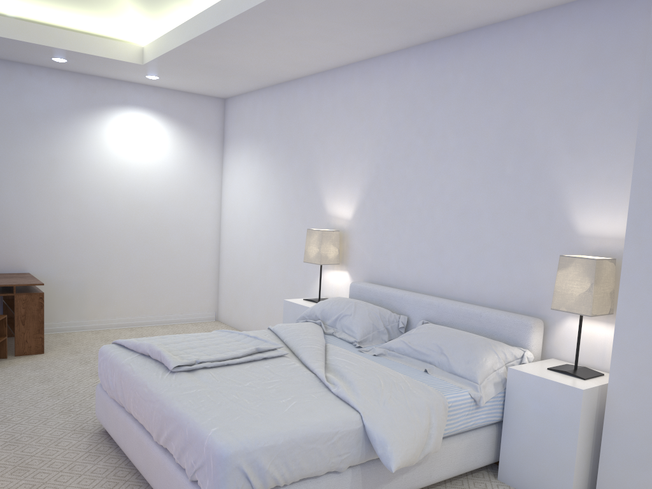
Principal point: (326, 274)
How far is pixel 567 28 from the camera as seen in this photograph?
300 centimetres

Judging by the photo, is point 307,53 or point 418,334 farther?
point 307,53

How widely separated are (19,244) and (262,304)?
91.6 inches

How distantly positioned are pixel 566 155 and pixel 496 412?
1409 millimetres

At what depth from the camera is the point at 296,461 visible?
2.13 meters

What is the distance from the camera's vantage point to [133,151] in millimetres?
5741

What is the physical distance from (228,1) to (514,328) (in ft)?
8.72

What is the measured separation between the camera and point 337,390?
8.32 feet

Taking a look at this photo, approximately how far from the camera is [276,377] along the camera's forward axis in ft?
8.91

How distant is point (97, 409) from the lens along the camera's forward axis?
321 centimetres

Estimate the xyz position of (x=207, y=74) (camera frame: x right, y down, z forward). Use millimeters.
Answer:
(-1080, -1819, 5128)

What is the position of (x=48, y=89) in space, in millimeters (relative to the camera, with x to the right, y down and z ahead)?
(-2572, -1715, 5219)

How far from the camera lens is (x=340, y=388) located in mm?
2528

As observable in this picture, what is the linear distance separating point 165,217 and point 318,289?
213cm

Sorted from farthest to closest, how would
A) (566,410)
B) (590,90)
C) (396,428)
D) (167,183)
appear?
(167,183), (590,90), (566,410), (396,428)

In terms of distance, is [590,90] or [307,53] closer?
[590,90]

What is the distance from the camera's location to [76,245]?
18.2ft

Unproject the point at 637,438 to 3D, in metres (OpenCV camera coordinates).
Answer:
(1.36, 0.71, 2.46)

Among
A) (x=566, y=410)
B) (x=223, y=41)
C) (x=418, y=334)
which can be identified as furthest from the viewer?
(x=223, y=41)

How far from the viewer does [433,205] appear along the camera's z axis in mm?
3797

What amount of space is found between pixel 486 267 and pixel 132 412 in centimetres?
217

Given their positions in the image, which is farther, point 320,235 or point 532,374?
point 320,235

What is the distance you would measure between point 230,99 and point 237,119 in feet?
0.92
